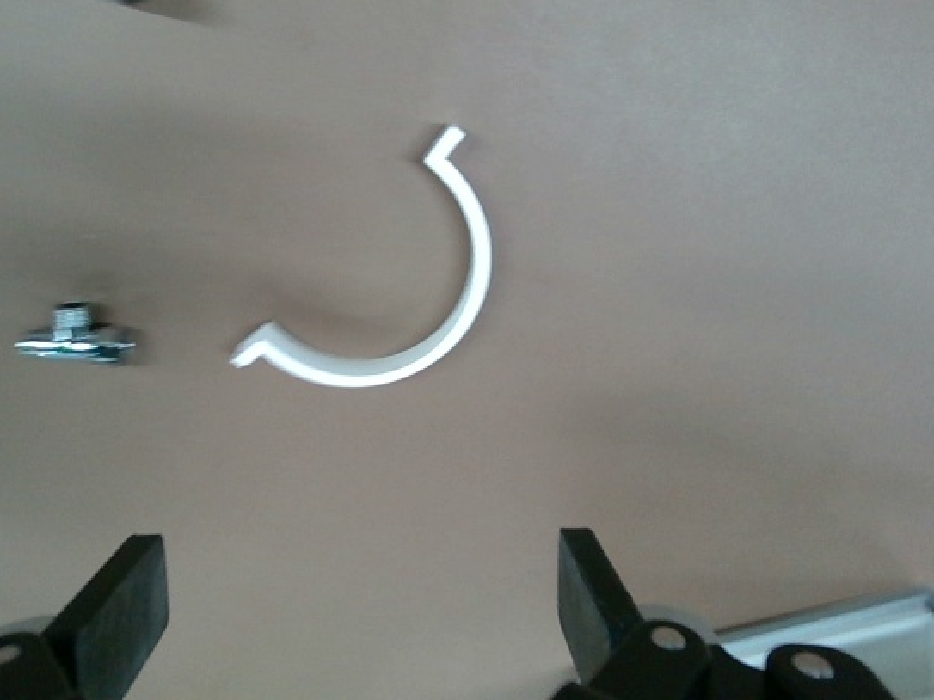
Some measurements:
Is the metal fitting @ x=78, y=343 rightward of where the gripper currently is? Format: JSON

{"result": false}

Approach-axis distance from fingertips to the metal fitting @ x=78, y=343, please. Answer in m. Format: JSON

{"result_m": 0.248}

